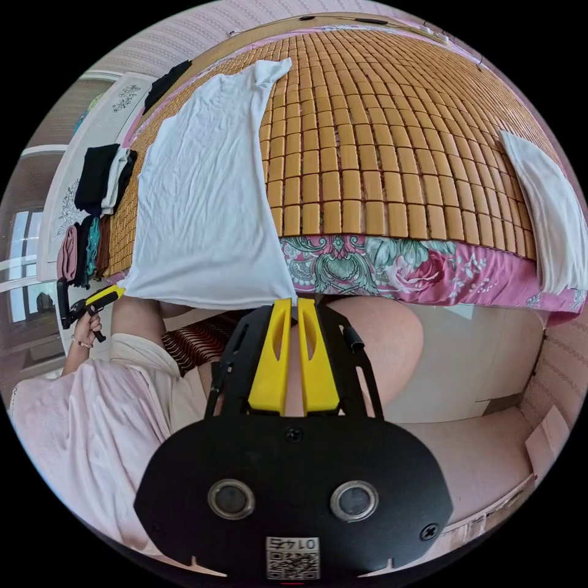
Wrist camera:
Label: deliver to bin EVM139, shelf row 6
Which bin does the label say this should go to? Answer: Bin EVM139
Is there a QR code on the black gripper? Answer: Yes, there is a QR code on the gripper.
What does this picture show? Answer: A person seated beside a bed with a brown tiled mat is using hand-held grippers with yellow tips on a white garment spread out on it.
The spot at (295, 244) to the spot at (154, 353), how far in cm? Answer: 41.0 centimeters
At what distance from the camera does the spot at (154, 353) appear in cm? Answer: 32.4 centimeters
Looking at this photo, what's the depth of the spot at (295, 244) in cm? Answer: 21.1 centimeters
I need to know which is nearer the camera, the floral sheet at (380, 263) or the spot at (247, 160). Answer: the floral sheet at (380, 263)
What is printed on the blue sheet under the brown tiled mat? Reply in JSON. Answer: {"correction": "The sheet under the mat is pink, not blue.", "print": "flowers and green leaves"}
